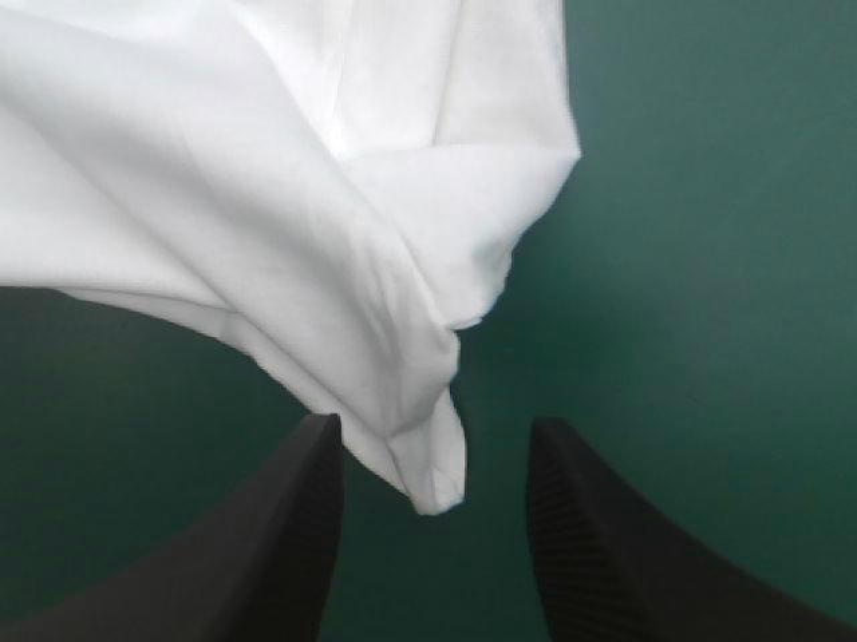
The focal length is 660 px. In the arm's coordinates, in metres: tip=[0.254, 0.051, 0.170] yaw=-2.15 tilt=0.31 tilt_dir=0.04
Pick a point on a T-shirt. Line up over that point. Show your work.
T-shirt: at (269, 201)
Going straight down, the gripper lands at: (480, 360)
Offset right in the image ≈ -0.050 m
Offset up in the image ≈ 0.049 m
Image right, in the arm's axes = (cos(yaw), sin(yaw)) = (cos(-2.15), sin(-2.15)) = (-0.547, -0.837)
Image up, in the arm's axes = (-sin(yaw), cos(yaw)) = (0.837, -0.547)
Move = offset right · image right + offset up · image up = -0.050 · (-0.547, -0.837) + 0.049 · (0.837, -0.547) = (0.068, 0.015) m
New position = tip + move = (0.254, 0.051) + (0.068, 0.015) = (0.322, 0.066) m
Distance to move = √(0.068² + 0.015²) = 0.070 m
Lined up before the move (within 0.02 m)? 0.070 ≥ 0.02, so no
